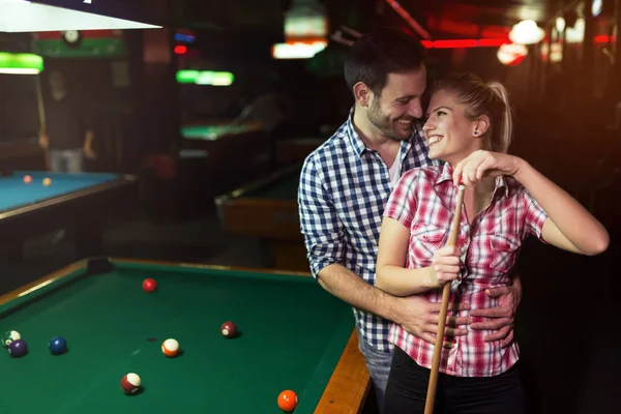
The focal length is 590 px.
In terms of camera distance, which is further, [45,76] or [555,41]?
[555,41]

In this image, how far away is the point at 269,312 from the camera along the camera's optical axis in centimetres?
221

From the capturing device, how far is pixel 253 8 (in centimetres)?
741

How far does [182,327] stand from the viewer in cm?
208

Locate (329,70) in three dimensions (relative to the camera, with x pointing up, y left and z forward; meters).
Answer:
(1.96, -0.28, 8.52)

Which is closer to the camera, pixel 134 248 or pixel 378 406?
pixel 378 406

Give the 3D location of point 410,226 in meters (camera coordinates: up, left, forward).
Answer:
(-0.05, -0.24, 1.41)

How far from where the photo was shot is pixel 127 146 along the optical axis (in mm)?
7070

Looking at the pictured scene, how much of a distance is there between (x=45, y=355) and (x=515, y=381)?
139cm

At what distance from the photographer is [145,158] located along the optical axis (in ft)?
20.7

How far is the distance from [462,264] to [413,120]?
542mm

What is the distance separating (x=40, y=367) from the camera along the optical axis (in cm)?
177

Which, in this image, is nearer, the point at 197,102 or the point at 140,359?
the point at 140,359

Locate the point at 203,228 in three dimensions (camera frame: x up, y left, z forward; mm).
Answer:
(-220, 1111, 6121)

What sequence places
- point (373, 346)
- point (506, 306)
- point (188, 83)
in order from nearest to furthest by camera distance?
point (506, 306), point (373, 346), point (188, 83)

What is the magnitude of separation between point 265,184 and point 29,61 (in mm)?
3596

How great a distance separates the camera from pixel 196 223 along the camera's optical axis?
6340mm

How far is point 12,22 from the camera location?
9.04 feet

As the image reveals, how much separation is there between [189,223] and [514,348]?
17.1 ft

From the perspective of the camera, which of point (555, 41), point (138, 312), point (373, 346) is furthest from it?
point (555, 41)

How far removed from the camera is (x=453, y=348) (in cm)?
140

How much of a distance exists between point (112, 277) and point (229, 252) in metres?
2.68

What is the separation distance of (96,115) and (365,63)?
630cm
